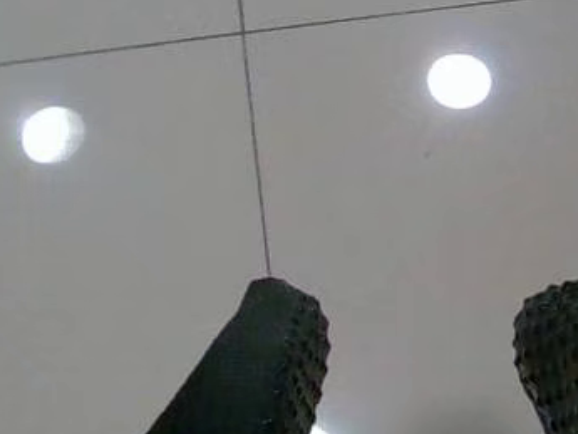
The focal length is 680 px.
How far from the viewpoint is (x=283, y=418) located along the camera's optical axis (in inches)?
2.78

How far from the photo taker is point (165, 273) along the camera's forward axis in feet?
2.34

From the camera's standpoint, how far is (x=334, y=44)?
0.80 metres

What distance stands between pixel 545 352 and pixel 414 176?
64.7cm

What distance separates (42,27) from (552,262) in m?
0.65

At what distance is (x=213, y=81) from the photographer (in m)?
0.80

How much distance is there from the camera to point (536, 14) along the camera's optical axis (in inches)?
30.79

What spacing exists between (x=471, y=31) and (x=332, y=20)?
0.16m

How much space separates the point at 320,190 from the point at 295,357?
2.143 ft

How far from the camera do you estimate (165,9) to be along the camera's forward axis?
84.1cm

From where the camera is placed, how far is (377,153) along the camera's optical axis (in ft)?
2.42

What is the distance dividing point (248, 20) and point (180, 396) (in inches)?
31.11

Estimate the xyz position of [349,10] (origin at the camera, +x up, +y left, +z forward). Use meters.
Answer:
(0.244, -0.072, 0.812)

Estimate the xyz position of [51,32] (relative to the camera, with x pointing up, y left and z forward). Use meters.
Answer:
(0.217, 0.278, 0.853)

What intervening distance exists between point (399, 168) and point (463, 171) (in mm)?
69

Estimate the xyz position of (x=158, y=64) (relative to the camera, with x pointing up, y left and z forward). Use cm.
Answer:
(17.4, 14.9, 81.4)

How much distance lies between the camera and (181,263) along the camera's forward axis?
0.72 m

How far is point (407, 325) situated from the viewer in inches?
26.12
